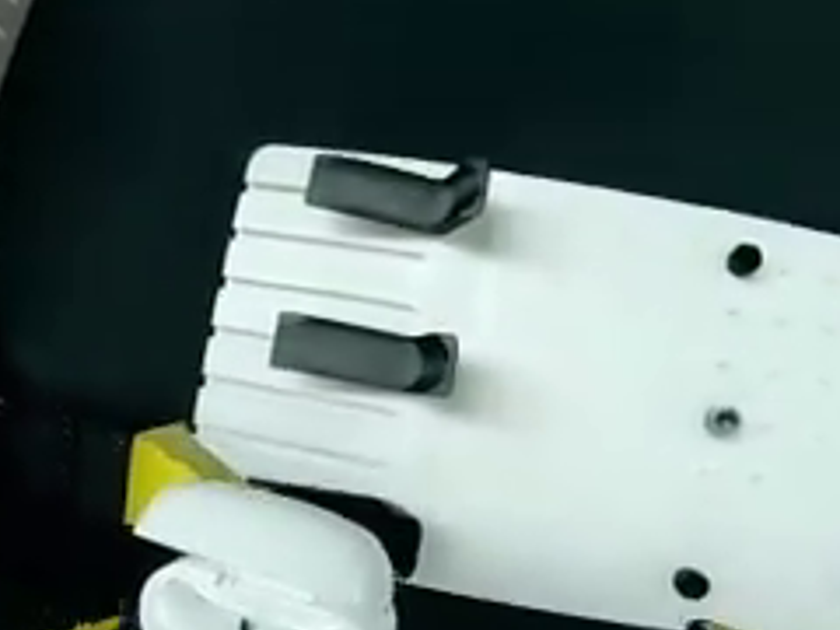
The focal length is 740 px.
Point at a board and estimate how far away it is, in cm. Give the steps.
Pixel: (680, 323)
Edges: (538, 605), (609, 191)
Size in the image = sqrt((609 - 538)^2 + (605 - 191)^2) = 420 px
Physical size: about 15.9 cm
Depth = focal length * physical size / size in the image = 740 * 15.9 / 420 = 28.0 cm
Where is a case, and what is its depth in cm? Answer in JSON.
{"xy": [267, 607], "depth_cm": 12.9}
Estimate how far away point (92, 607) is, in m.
0.154
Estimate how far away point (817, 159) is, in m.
0.265
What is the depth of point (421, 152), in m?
0.292
